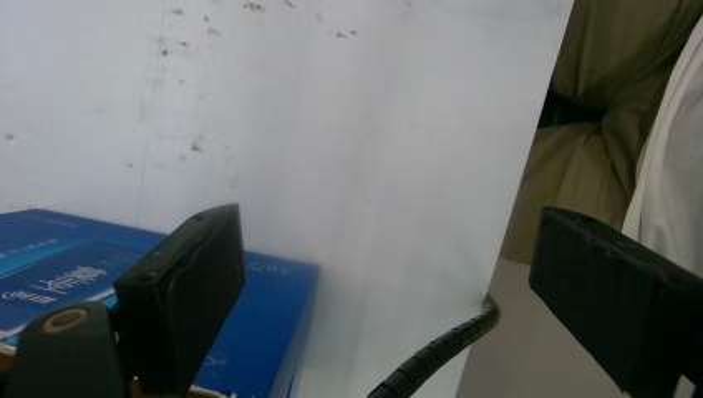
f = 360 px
Which is the far one, the blue box at (75, 274) or the spot at pixel (571, 282)?
The blue box at (75, 274) is more distant.

What distance separates the spot at pixel (254, 179) from the camera (mm)? No need to be exact.
It's 289 mm away.

Quick check: how far is the spot at pixel (236, 315) from the blue box at (75, 274) (mm)? No need to be exact.
Around 94 mm, point to point.

which one is more distant the spot at pixel (619, 274) or the spot at pixel (236, 315)
It's the spot at pixel (236, 315).

